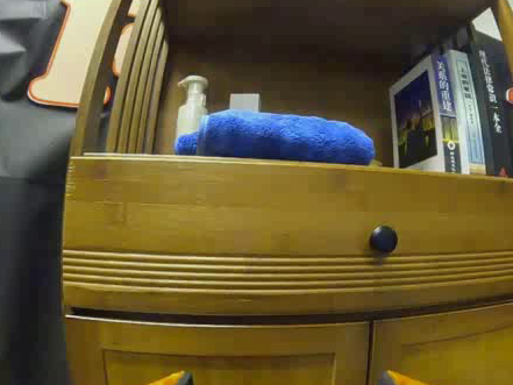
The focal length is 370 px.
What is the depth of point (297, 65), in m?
0.714
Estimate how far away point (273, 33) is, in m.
0.664
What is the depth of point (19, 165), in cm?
53.6
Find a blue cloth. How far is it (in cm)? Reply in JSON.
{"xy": [240, 134], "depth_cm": 34.1}
